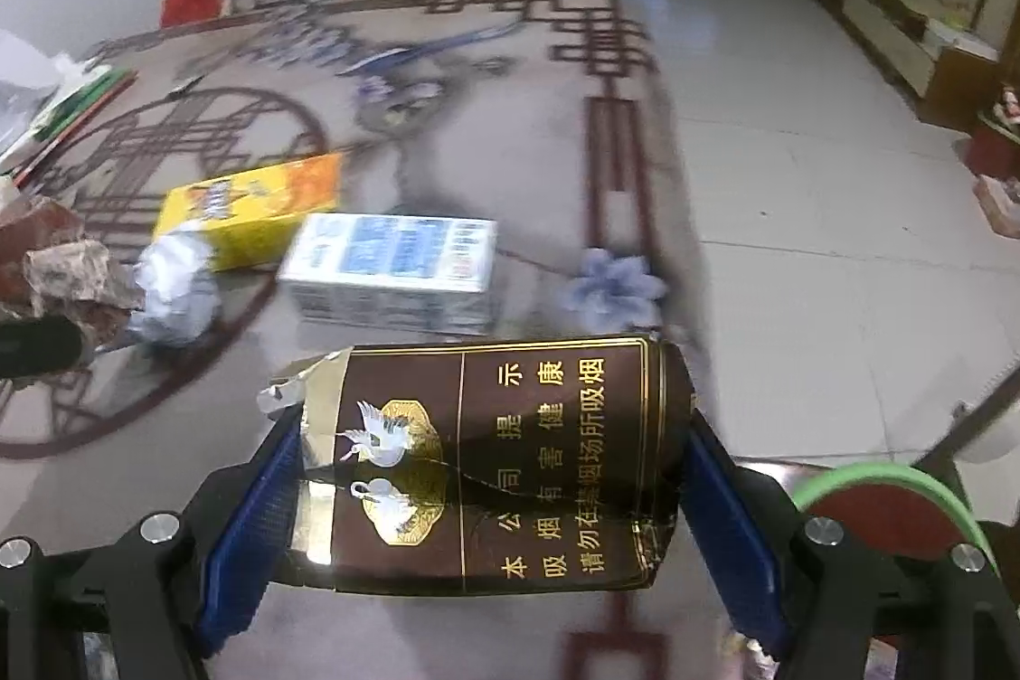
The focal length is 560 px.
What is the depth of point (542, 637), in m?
0.194
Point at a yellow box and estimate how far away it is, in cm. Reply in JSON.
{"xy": [256, 210], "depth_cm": 32.9}
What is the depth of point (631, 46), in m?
0.530
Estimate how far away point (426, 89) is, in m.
0.484
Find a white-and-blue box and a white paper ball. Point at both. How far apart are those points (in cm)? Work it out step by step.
White-and-blue box: at (401, 264), depth ≈ 28.7 cm
White paper ball: at (179, 291), depth ≈ 27.3 cm
Gap across the image ≈ 12.6 cm
Depth gap = 28.7 - 27.3 = 1.4 cm
Distance = sqrt(gap across the image^2 + depth gap^2) = sqrt(12.6^2 + 1.4^2) = 12.7 cm
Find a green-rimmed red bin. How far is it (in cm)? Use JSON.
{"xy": [898, 517], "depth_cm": 29.4}
